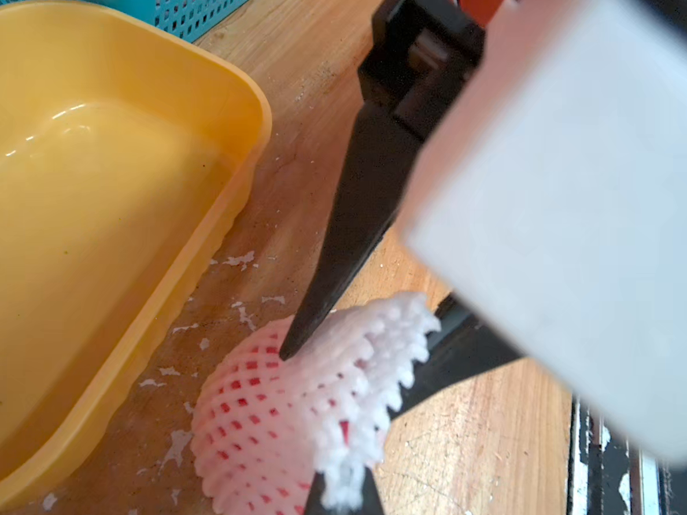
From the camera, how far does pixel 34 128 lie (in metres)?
0.253

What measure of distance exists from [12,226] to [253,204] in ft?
0.448

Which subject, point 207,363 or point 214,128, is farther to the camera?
point 214,128

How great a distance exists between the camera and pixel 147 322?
151 millimetres

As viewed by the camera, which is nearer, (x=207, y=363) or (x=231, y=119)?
(x=207, y=363)

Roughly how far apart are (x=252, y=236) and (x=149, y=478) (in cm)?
14.1

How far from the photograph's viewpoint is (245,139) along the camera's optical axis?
0.260 m

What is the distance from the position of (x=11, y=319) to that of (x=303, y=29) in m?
0.344

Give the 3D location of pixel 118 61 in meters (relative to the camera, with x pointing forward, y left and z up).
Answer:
(0.255, 0.146, 0.119)

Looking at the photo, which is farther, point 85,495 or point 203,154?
point 203,154

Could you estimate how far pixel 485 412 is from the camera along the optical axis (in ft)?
0.786

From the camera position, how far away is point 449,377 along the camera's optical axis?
0.400 feet

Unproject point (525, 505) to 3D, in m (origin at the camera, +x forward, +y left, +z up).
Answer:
(0.217, -0.104, -0.132)

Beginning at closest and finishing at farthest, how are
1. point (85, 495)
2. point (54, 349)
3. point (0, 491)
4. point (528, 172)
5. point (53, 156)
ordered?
point (528, 172), point (0, 491), point (85, 495), point (54, 349), point (53, 156)

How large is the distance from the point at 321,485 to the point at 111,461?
5.82 inches

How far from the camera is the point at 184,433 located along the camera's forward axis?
19.3cm

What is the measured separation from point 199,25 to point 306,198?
0.177m

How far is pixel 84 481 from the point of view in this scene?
174 mm

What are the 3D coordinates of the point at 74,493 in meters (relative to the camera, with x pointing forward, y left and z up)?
(0.171, 0.119, -0.098)

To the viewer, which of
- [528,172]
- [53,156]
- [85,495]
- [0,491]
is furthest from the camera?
[53,156]

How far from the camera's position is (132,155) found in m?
0.266

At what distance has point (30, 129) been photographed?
250 mm
